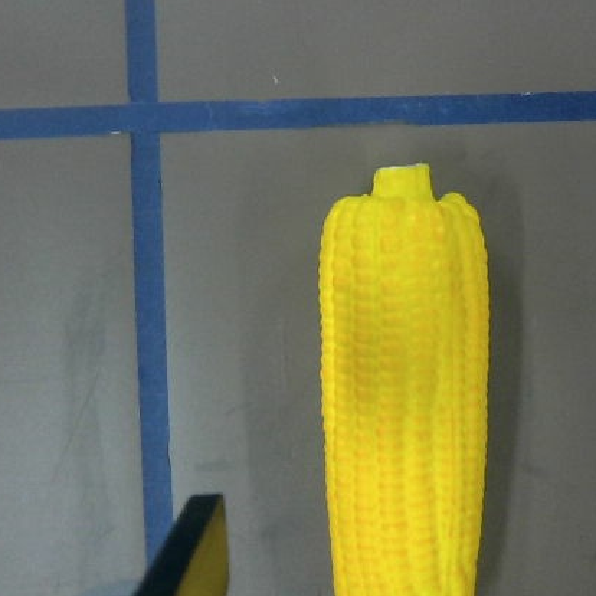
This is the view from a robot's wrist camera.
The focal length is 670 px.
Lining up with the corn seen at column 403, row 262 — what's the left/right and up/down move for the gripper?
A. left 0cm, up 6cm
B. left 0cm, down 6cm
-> A.
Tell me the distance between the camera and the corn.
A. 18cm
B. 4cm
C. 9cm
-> A.
